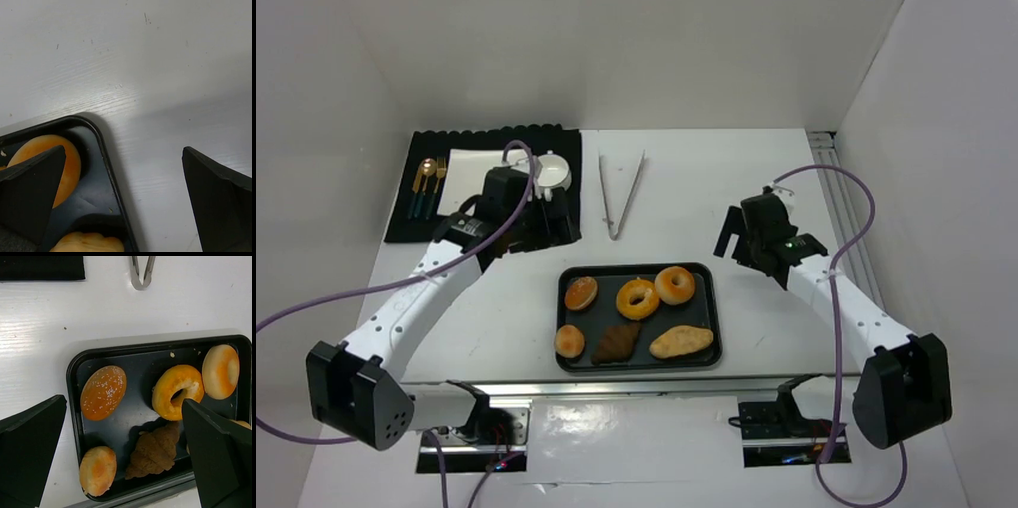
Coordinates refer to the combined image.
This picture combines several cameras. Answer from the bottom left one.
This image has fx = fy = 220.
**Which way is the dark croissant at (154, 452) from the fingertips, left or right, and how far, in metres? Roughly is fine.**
Maybe 0.04 m right.

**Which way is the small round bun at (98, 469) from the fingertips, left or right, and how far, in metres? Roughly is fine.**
Maybe 0.04 m left.

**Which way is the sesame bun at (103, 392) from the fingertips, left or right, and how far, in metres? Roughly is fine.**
Maybe 0.03 m left.

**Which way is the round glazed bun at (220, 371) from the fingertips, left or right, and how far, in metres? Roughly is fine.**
Maybe 0.14 m right.

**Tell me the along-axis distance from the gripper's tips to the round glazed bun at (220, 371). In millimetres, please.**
Roughly 141 mm.

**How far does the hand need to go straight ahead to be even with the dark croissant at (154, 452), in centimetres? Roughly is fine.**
Roughly 4 cm.

